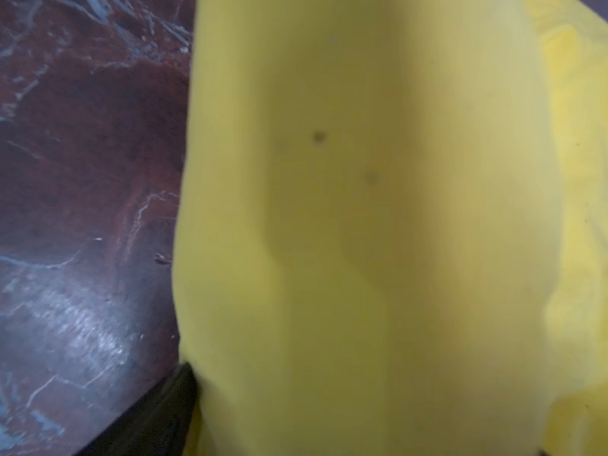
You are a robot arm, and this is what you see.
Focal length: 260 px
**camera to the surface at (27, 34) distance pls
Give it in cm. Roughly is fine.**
10 centimetres

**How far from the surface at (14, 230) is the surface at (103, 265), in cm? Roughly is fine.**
3 centimetres

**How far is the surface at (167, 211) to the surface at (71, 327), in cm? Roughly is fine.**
5 centimetres

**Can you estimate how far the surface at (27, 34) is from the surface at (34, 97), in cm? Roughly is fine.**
2 centimetres

